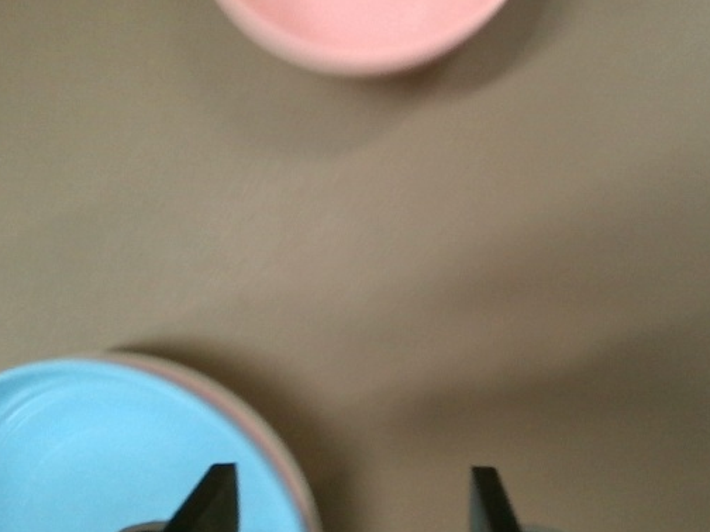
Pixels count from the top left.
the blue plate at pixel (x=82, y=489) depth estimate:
28.1 cm
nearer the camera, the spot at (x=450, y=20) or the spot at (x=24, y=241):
the spot at (x=450, y=20)
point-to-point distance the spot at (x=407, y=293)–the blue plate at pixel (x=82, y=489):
19.4 cm
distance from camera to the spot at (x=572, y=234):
24.8 cm
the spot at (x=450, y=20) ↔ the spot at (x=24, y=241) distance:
23.9 cm
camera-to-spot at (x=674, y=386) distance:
24.1 cm
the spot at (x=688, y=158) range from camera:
23.8 cm
